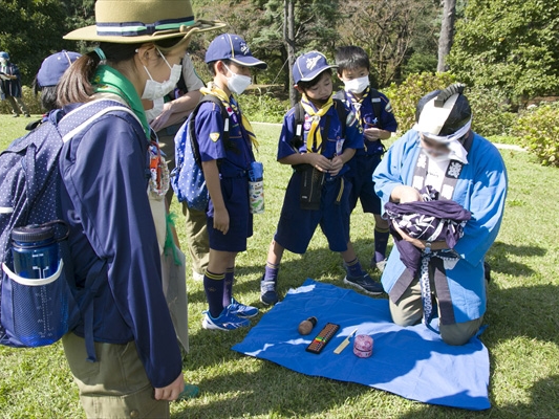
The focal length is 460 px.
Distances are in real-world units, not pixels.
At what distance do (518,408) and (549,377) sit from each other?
1.45ft

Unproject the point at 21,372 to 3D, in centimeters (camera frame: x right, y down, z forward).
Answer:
(-171, 108, 303)

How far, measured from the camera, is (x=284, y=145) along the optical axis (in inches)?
149

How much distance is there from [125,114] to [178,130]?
7.75 ft

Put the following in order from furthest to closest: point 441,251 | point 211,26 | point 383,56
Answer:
point 383,56 > point 441,251 > point 211,26

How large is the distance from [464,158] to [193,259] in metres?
2.54

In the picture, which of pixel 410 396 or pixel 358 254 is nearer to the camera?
pixel 410 396

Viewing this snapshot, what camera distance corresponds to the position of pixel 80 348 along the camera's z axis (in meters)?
1.58

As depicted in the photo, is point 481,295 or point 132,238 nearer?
point 132,238

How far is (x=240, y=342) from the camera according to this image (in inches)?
133

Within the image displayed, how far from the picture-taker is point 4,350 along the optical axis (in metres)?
3.26

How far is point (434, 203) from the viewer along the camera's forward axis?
297cm

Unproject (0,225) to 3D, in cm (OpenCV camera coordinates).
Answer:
(-83, 5, 135)

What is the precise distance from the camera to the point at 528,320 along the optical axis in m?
3.63

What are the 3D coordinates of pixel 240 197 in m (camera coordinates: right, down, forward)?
(-0.28, -0.09, 3.28)

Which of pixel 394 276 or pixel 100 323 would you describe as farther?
pixel 394 276

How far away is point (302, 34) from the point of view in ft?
79.0

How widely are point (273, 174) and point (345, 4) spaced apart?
67.4 feet

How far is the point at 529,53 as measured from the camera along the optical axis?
1783 centimetres

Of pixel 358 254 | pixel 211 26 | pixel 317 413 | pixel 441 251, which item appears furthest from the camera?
pixel 358 254

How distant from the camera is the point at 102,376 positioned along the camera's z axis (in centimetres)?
154

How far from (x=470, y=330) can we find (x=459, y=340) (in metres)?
0.11

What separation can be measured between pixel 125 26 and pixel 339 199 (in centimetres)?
273
